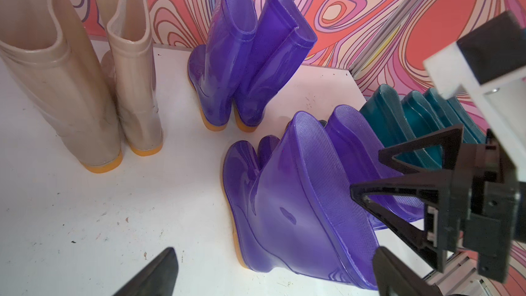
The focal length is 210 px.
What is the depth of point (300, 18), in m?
0.352
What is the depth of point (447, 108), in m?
0.410
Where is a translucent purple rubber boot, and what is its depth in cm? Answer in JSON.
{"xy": [285, 39], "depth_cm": 34.6}
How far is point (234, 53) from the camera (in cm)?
30.7
